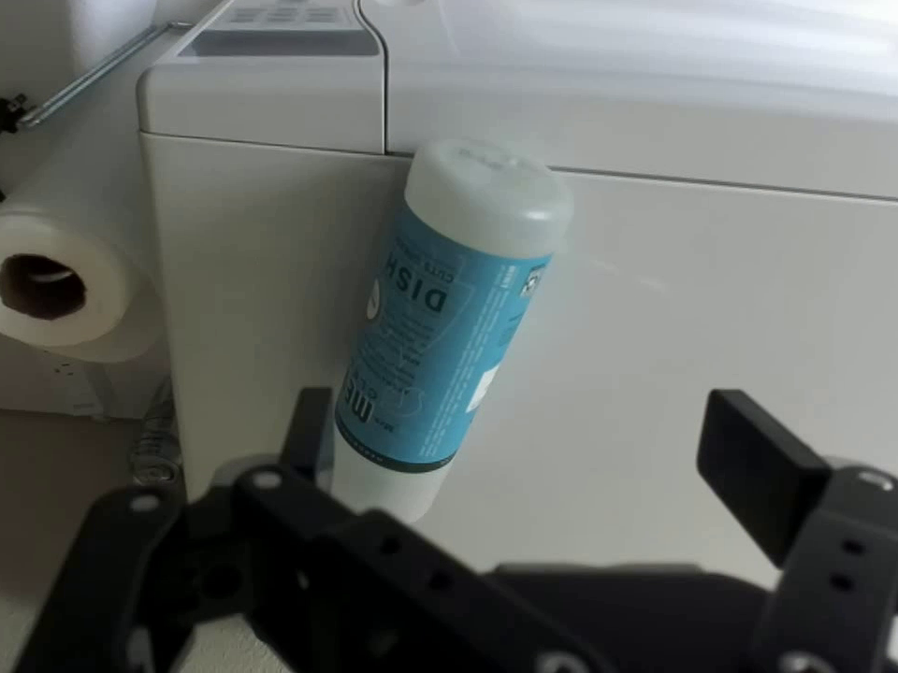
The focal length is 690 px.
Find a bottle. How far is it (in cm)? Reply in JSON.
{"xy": [448, 337], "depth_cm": 26.0}
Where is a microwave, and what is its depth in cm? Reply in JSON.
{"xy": [716, 308], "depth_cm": 31.4}
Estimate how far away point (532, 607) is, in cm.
8.0
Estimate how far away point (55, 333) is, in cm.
37.1
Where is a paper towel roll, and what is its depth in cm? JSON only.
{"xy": [53, 281], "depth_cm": 36.5}
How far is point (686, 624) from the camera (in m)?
0.09
